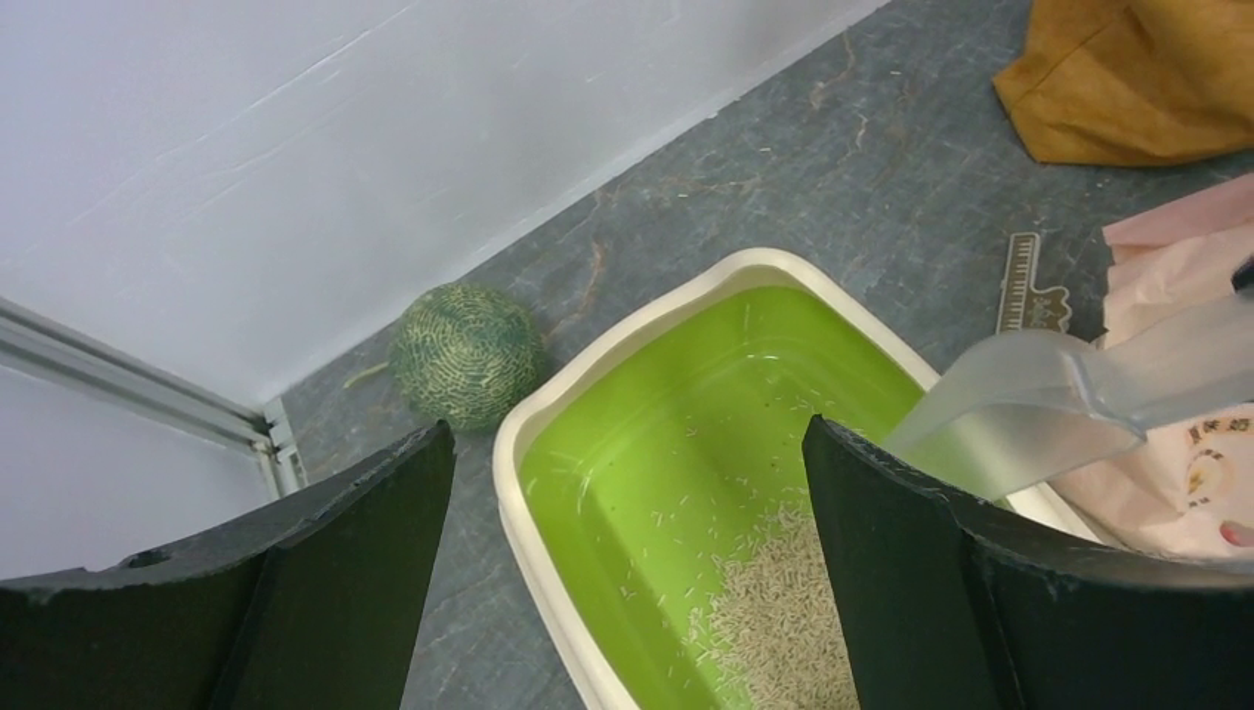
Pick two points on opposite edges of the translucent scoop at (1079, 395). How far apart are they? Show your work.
Actual size ≈ 4.1 cm
Edges: (1056, 333), (1102, 458)
Size in the image = √((1102 − 1056)² + (458 − 333)²) = 133 px
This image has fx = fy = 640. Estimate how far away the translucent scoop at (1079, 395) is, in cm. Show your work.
Distance from the camera = focal length × actual size ÷ size in the image = 640 × 4.1 ÷ 133 = 19.7 cm
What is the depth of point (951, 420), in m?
0.221
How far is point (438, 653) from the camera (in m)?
0.484
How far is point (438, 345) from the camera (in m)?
0.462
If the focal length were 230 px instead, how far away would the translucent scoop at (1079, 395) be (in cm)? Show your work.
Distance from the camera = focal length × actual size ÷ size in the image = 230 × 4.1 ÷ 133 = 7.1 cm
